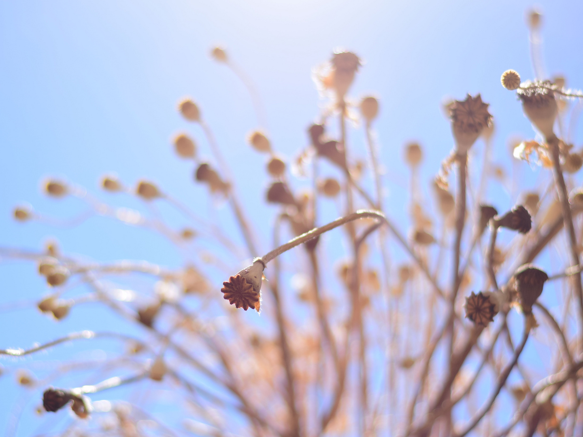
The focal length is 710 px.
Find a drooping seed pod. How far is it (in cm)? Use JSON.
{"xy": [529, 285], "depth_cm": 20.9}
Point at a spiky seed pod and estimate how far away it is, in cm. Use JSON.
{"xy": [468, 121], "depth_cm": 21.6}
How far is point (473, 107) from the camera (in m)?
0.217
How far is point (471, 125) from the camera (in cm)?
21.6
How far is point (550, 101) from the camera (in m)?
0.210
